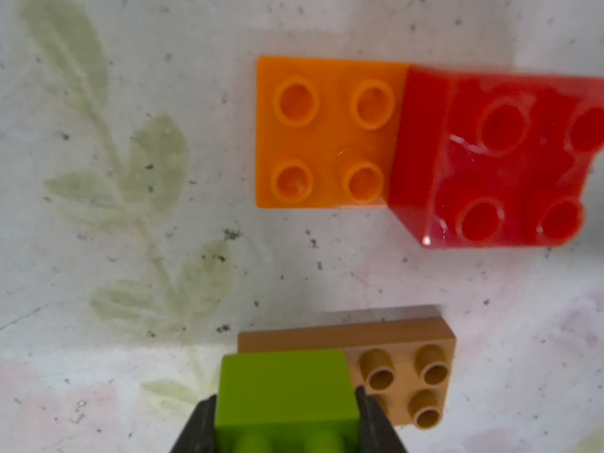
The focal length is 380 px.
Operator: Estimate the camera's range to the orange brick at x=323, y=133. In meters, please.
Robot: Measured from the camera, the orange brick at x=323, y=133 is 0.083 meters away.
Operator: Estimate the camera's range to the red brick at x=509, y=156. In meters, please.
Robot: Measured from the camera, the red brick at x=509, y=156 is 0.071 meters away.
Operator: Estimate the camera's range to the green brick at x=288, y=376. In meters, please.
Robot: Measured from the camera, the green brick at x=288, y=376 is 0.093 meters away.
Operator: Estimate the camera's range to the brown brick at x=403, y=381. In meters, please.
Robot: Measured from the camera, the brown brick at x=403, y=381 is 0.118 meters away.
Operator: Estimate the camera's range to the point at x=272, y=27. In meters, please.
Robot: Measured from the camera, the point at x=272, y=27 is 0.083 meters away.
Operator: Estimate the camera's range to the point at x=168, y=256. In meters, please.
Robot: Measured from the camera, the point at x=168, y=256 is 0.102 meters away.
